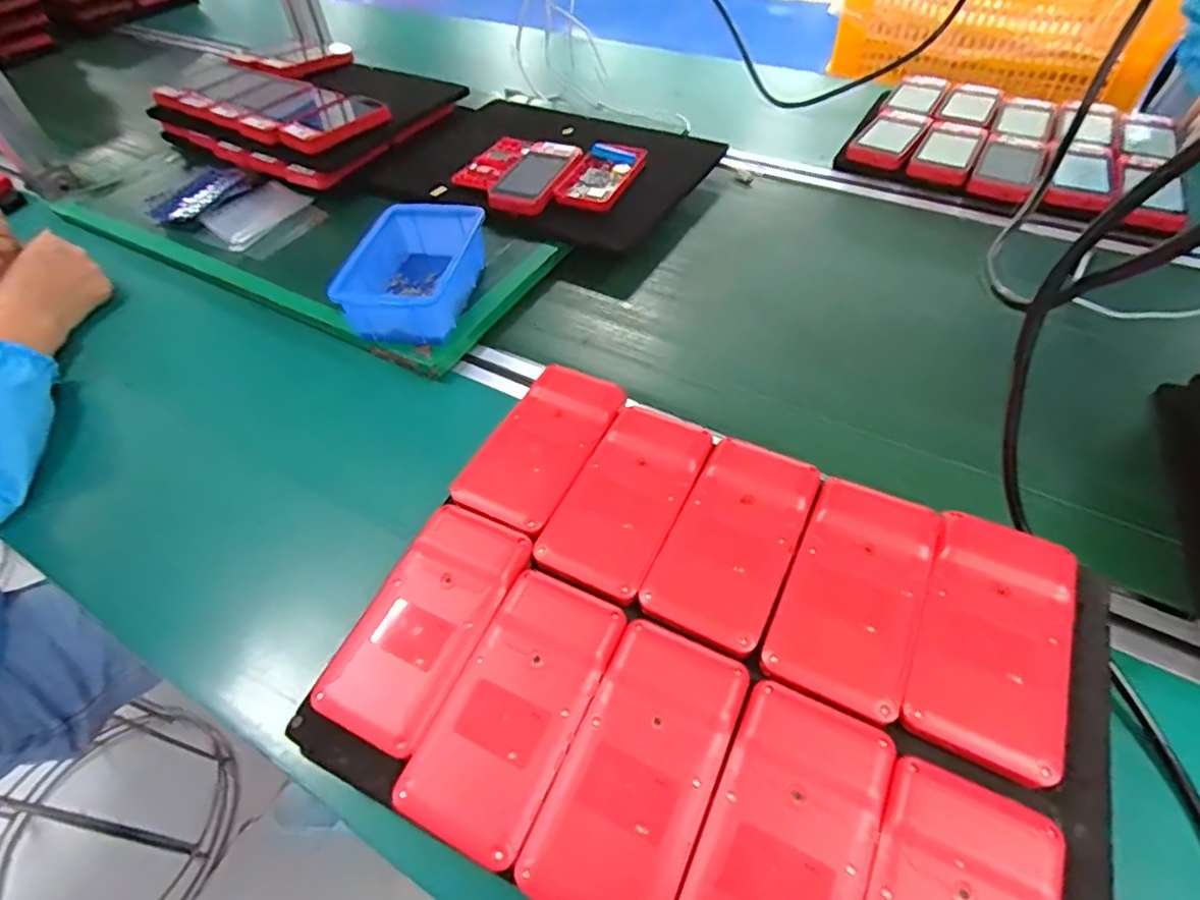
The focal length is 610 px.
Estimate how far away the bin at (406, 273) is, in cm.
56.1
